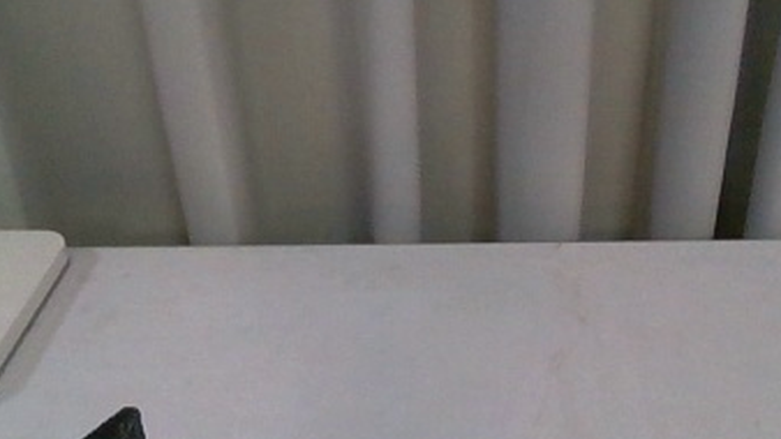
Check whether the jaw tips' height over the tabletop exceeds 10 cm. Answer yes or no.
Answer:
yes
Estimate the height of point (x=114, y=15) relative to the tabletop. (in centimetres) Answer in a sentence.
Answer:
It's 14.0 cm up.
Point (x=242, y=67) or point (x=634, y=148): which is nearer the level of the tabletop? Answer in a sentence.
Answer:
It's point (x=634, y=148).
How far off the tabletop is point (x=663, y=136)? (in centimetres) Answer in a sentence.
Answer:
Its height is 6.1 cm.
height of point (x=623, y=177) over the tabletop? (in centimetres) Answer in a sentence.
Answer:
It's 2.3 cm up.
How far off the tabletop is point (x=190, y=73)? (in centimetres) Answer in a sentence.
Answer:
Its height is 11.0 cm.
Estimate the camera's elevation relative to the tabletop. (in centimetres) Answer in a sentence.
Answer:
It's 31.0 cm up.
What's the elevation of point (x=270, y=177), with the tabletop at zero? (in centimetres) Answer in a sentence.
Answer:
Its height is 2.0 cm.
